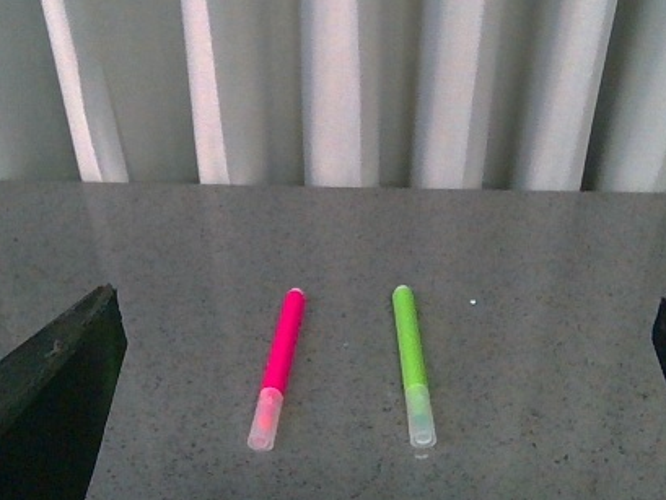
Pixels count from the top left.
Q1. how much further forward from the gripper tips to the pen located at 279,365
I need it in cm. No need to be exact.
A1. I'd say 23 cm.

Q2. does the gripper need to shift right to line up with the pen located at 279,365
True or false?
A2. false

